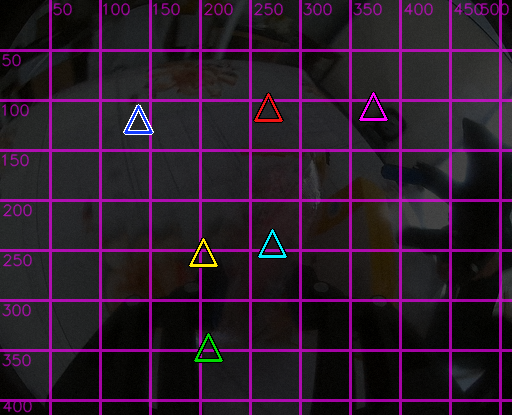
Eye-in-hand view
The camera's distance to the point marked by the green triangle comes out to 9.8 cm.
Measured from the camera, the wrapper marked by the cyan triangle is 9.4 cm away.
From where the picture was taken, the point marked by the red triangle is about 24.4 cm away.
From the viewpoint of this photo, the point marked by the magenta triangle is 129.0 cm away.
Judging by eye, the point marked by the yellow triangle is 12.9 cm from the camera.
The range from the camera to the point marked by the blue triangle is 15.6 cm.
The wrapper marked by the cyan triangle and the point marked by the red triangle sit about 21.2 cm from each other.
